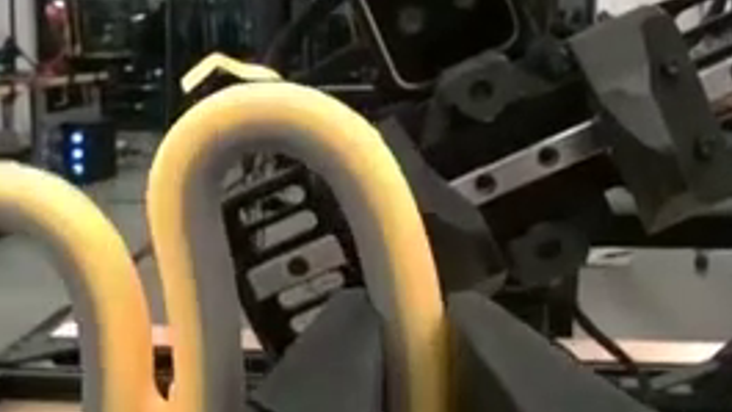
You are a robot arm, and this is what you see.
| the surface at 650,34 observed depth | 24 centimeters. |
| d(the surface at 650,34, the surface at 310,394) | 20 centimeters. |
| sensor-to-surface at 42,294 distance | 369 centimeters. |
| distance camera to the surface at 468,280 | 20 centimeters. |
| deeper of the surface at 689,358 and the surface at 310,394 | The surface at 689,358. |
